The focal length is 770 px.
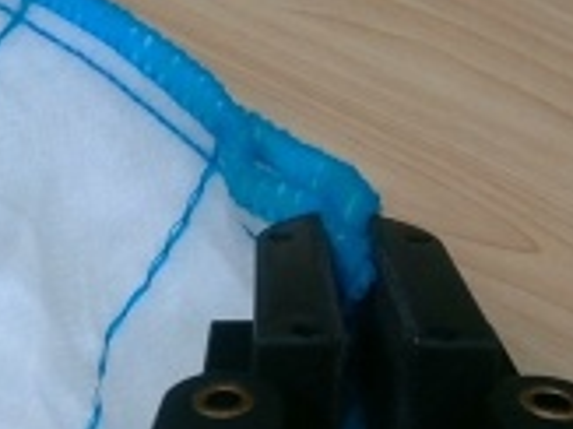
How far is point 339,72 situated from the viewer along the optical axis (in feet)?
0.811

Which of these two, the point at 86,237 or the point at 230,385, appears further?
the point at 86,237

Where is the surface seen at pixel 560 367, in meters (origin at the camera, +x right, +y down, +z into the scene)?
(0.067, 0.038, 0.188)

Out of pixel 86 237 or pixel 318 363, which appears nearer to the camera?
pixel 318 363

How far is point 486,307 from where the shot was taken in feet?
0.647

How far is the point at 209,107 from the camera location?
0.355 ft

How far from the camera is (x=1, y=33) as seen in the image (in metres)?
0.122

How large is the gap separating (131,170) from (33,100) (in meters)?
0.022

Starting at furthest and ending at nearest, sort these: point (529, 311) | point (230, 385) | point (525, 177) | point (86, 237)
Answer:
point (525, 177)
point (529, 311)
point (86, 237)
point (230, 385)

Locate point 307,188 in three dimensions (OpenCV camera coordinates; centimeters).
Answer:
(0.3, -0.3, 10.0)

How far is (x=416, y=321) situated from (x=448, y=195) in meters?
0.146

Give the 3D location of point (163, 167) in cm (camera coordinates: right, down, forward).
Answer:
(-1.8, -0.7, 11.0)

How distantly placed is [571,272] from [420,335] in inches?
5.64

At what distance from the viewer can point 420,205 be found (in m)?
0.217

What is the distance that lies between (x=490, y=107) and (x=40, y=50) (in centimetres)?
15.4

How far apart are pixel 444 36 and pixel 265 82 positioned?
0.204 ft

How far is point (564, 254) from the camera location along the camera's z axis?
20.7 centimetres

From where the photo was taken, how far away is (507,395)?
0.236 feet

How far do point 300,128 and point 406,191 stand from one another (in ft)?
0.125

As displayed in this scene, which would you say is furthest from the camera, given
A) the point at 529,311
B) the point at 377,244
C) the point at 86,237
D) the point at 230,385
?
the point at 529,311

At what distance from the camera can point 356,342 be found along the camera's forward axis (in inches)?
3.58

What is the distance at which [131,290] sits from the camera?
4.35 inches

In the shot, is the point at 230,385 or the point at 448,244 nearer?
the point at 230,385
